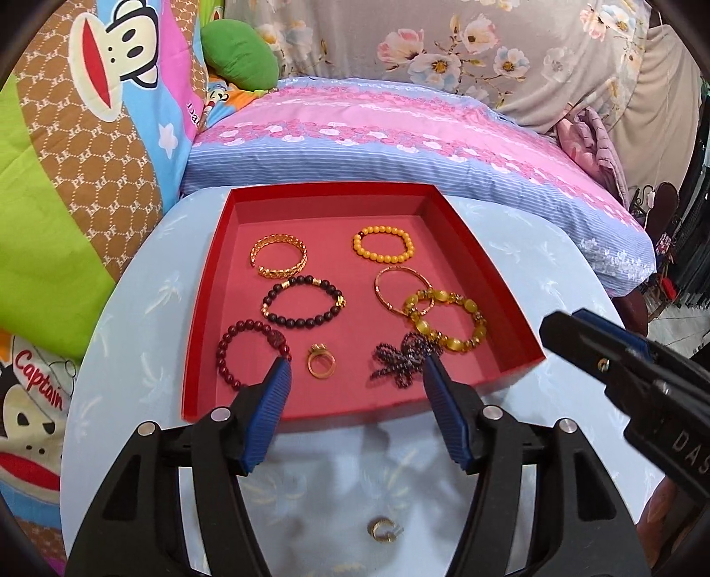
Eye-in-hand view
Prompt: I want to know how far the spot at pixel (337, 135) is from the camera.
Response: ~43.0 centimeters

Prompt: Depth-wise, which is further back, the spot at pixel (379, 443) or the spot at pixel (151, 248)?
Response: The spot at pixel (151, 248)

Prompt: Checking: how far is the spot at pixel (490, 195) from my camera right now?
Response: ~42.3 centimeters

